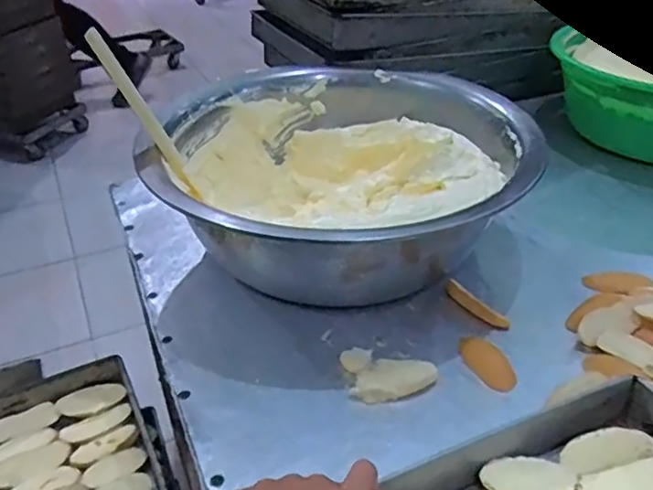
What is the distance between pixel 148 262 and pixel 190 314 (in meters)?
0.119

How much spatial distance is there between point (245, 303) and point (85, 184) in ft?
5.036

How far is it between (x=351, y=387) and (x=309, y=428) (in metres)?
0.063

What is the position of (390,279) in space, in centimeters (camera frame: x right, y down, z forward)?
(7.1, 3.8, 68.4)

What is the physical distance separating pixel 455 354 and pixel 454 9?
2.154 feet

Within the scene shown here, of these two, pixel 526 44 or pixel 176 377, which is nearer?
pixel 176 377

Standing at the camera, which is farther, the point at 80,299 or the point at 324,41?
the point at 80,299

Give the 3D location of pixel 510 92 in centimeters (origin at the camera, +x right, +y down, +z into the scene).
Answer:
(34.5, -28.5, 115.2)

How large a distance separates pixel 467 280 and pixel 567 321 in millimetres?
124

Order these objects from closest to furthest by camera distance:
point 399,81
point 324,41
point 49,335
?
point 399,81
point 324,41
point 49,335

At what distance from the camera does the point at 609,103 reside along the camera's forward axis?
0.931m

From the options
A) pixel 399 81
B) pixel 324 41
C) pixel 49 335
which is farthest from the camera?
pixel 49 335

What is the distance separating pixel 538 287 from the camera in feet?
2.421

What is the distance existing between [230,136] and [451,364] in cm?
45.5

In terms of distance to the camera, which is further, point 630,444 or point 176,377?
point 176,377

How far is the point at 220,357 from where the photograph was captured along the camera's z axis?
2.147 feet

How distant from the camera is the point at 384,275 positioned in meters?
0.680

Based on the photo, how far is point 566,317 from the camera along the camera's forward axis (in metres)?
0.698

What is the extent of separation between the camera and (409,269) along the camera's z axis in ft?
2.224

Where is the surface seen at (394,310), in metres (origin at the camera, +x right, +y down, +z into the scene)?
(0.079, 0.076, 0.712)

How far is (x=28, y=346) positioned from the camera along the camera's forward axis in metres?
1.534

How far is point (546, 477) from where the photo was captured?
0.507 metres

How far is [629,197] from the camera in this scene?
890mm
